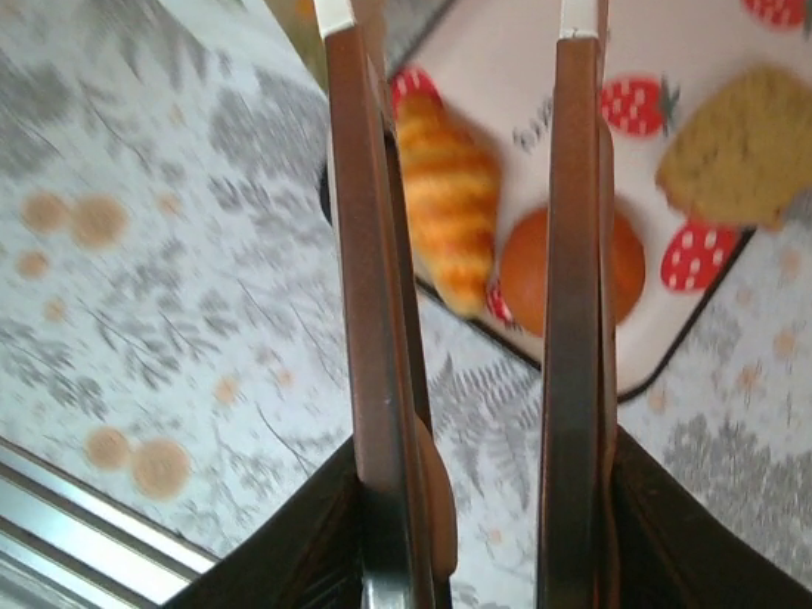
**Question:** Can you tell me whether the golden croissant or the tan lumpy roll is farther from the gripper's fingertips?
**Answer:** tan lumpy roll

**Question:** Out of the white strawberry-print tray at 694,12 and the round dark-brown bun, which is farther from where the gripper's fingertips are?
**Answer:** white strawberry-print tray

